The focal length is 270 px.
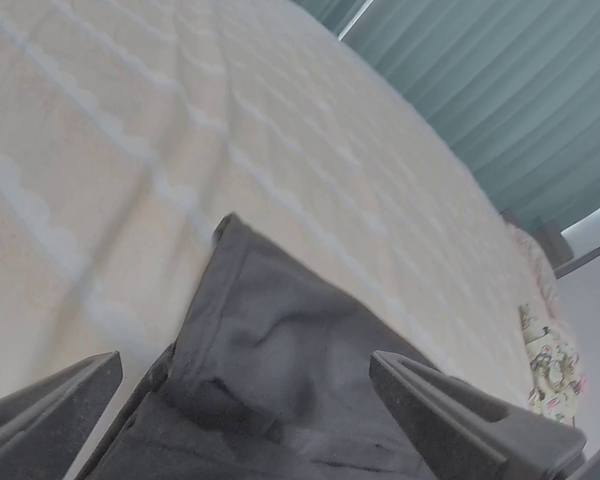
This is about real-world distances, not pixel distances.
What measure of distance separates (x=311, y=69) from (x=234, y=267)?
1.576 feet

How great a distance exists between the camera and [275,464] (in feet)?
0.38

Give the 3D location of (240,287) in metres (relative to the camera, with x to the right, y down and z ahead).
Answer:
(-0.029, 0.024, 0.134)

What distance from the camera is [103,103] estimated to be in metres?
0.15

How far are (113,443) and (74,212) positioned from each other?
11.1cm

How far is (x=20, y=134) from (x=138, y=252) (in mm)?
107

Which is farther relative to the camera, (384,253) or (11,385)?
(384,253)

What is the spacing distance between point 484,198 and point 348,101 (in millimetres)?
950

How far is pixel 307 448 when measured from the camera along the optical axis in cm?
12.9

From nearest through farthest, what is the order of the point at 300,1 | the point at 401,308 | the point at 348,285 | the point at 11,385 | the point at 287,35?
the point at 11,385 < the point at 348,285 < the point at 401,308 < the point at 287,35 < the point at 300,1

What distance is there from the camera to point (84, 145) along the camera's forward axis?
128 millimetres

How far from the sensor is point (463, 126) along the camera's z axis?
55.90 inches

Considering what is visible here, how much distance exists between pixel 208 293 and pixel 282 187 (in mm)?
132

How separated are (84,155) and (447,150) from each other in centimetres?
124.5

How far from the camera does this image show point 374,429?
16.1 centimetres

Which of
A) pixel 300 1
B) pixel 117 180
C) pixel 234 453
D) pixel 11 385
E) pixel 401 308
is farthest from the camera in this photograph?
pixel 300 1

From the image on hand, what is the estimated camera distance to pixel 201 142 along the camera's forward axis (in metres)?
0.19

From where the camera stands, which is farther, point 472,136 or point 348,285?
point 472,136

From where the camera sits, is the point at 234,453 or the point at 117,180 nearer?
the point at 234,453

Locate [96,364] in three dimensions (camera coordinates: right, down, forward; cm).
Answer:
(-6.1, 4.1, 6.6)

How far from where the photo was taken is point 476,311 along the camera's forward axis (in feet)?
1.32

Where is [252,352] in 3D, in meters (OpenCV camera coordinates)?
(-0.021, 0.054, 0.124)

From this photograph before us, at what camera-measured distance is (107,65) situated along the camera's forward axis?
16.8 centimetres
